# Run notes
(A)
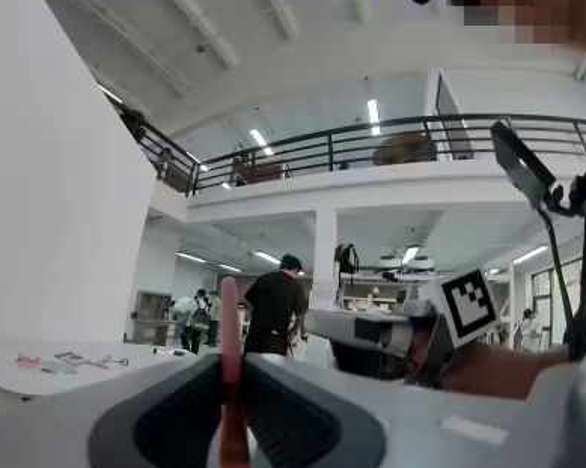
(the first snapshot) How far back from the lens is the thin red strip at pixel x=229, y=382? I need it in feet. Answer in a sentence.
I'd estimate 0.3ft.
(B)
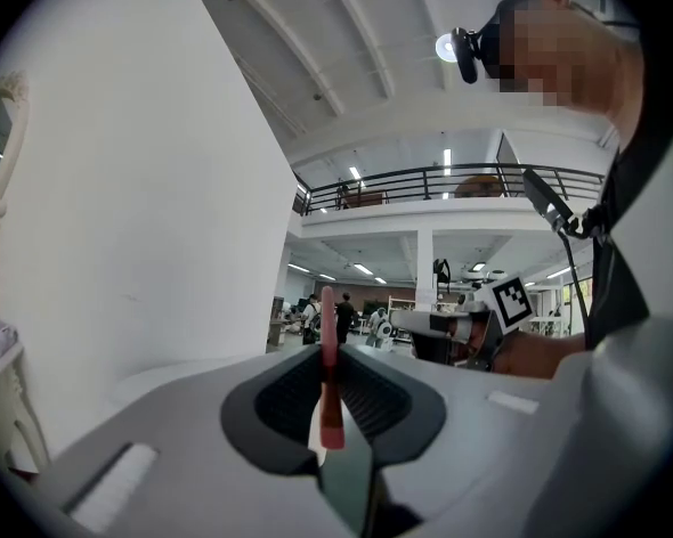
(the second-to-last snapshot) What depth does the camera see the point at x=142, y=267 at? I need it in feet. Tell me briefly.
12.7ft or so.
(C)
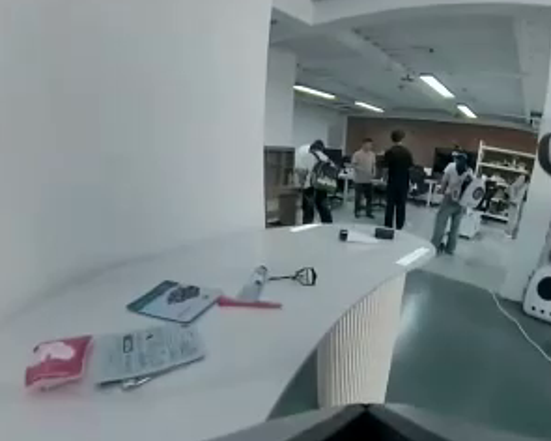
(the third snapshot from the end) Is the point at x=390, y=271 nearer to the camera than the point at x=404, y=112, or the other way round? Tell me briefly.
Going with the point at x=390, y=271.
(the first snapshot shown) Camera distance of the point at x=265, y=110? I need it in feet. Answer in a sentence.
I'd estimate 19.2ft.
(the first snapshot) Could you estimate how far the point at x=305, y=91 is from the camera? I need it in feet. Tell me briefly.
13.5ft or so.
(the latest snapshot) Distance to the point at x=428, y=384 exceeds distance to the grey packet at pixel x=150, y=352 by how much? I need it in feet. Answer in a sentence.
It's 2.2ft farther away.
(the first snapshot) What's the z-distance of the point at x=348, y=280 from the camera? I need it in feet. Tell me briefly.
Looks like 8.6ft.
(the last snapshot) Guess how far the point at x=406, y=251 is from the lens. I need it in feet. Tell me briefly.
2.4ft from the camera.
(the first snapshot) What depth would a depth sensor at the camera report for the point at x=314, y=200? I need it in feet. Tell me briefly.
Roughly 9.5ft from the viewpoint.
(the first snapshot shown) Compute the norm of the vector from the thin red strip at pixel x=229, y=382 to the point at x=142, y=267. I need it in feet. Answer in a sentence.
It comes to 15.8ft.
